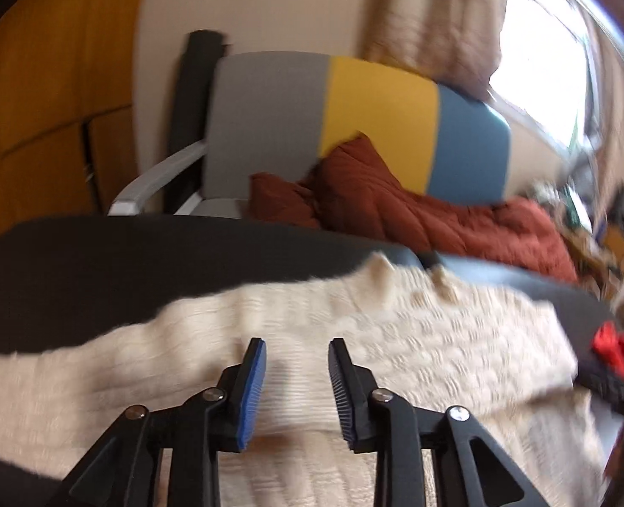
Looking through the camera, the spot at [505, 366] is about 0.16 m away.
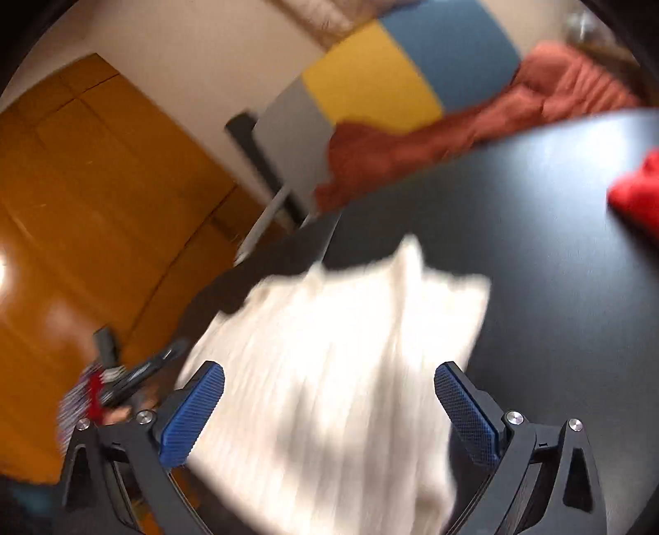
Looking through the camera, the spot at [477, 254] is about 0.19 m away.
